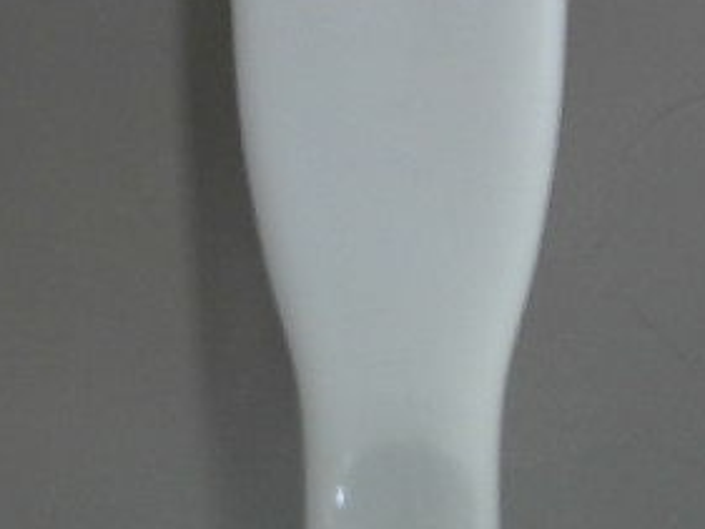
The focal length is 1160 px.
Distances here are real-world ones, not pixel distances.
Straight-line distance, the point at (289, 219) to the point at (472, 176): 2.0 cm.
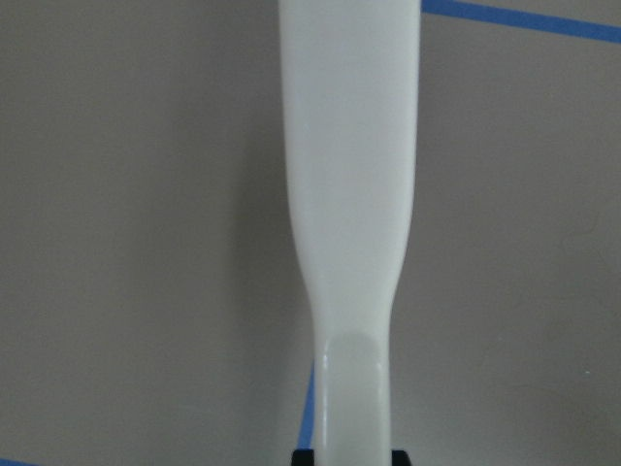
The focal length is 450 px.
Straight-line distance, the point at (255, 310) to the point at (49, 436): 20.6 cm.
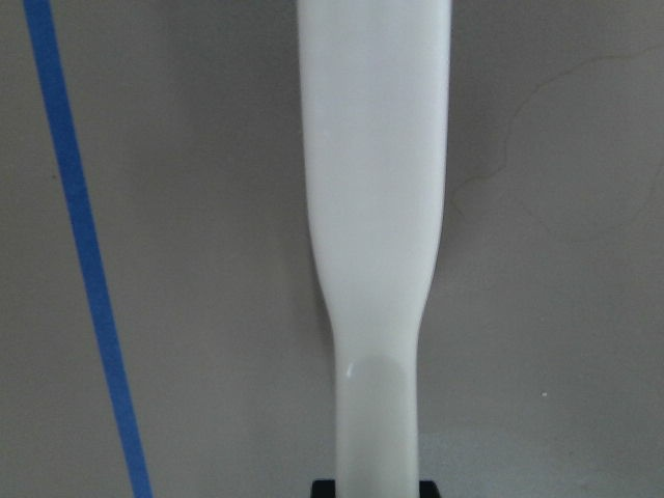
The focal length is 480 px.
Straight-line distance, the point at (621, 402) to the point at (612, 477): 4.4 cm.
